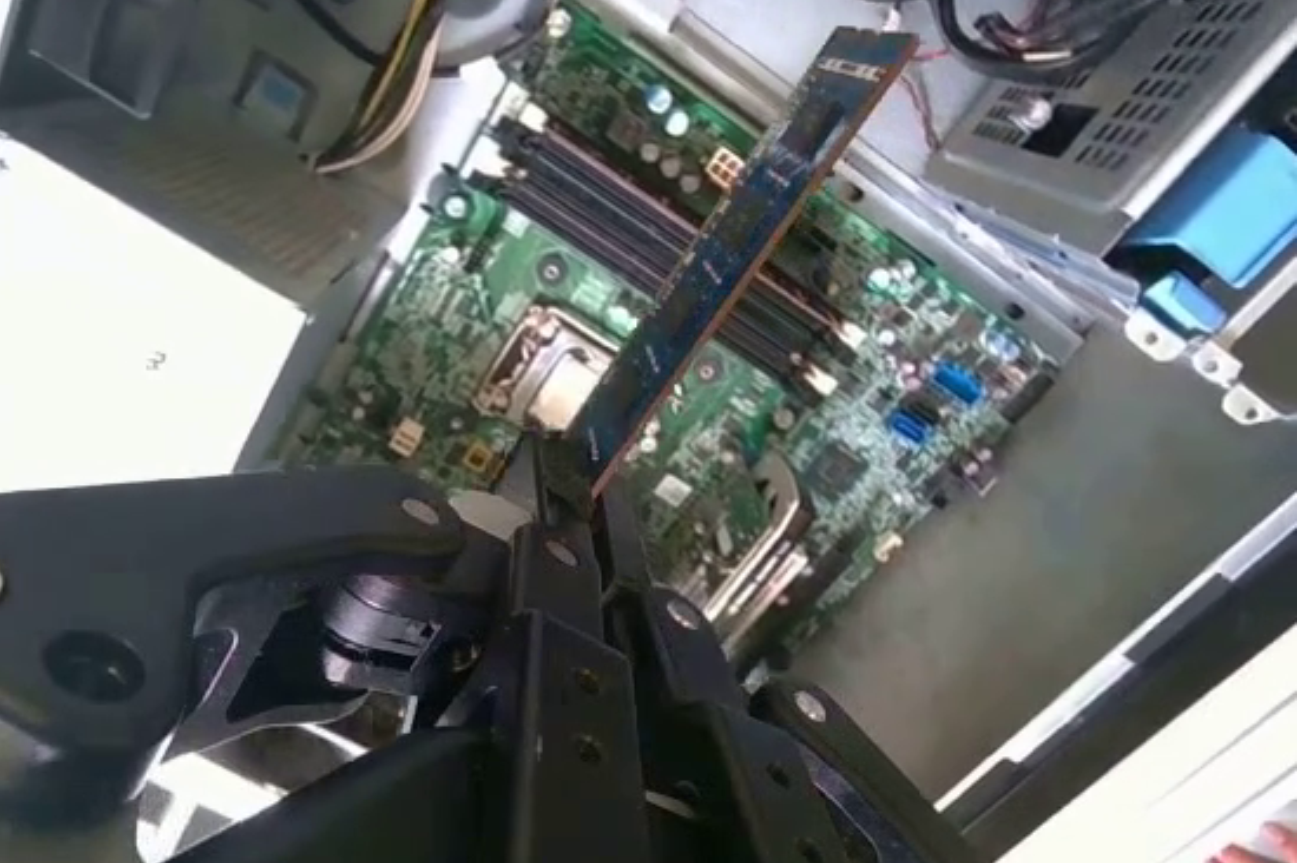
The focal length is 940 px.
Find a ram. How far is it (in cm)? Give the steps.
Location: (729, 241)
Endpoints: (583, 449), (882, 31)
Apparent size = √((882 - 583)² + (449 - 31)²) = 514 px
Actual size ≈ 7.7 cm
Depth = focal length · actual size / apparent size = 940 · 7.7 / 514 = 14.1 cm
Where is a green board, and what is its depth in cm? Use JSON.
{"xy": [420, 347], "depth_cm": 38.1}
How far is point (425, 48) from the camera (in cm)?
33.0
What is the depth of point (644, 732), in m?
0.108
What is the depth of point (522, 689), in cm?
8.6
